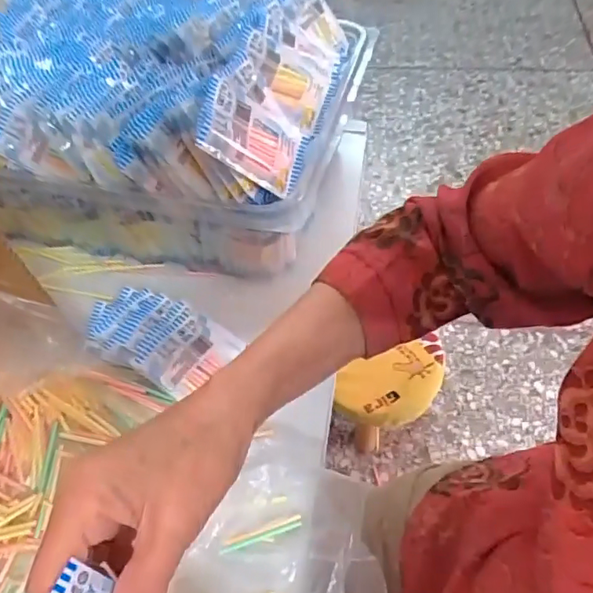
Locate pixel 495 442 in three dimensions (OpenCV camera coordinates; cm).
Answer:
(42.5, 31.3, 111.3)

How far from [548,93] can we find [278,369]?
2401 millimetres

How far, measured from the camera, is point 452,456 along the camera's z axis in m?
1.098

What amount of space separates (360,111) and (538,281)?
6.203ft

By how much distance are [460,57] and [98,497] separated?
9.210ft

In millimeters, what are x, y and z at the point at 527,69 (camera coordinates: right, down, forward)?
(1050, -1032, 2364)

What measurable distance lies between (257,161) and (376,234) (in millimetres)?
150

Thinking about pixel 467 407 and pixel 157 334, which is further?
pixel 467 407

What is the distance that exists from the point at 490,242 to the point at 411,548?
29.9cm

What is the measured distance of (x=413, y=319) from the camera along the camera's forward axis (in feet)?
1.149

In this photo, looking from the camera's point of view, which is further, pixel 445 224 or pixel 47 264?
pixel 47 264

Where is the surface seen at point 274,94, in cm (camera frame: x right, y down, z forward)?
(-2.0, -19.0, 49.0)

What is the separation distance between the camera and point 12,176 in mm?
484

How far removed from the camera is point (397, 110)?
2.224m

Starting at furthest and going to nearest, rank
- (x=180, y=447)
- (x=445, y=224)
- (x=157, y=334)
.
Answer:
(x=157, y=334) → (x=445, y=224) → (x=180, y=447)

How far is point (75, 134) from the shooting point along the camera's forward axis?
44.5 centimetres

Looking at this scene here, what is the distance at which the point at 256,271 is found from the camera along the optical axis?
0.523m

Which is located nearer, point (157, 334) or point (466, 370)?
point (157, 334)

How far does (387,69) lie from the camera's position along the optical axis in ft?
8.513

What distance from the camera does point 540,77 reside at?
7.625 ft

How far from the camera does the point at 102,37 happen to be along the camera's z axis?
55.1 cm

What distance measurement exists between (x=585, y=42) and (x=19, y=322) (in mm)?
2788

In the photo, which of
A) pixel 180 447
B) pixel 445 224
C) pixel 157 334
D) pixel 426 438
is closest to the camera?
pixel 180 447
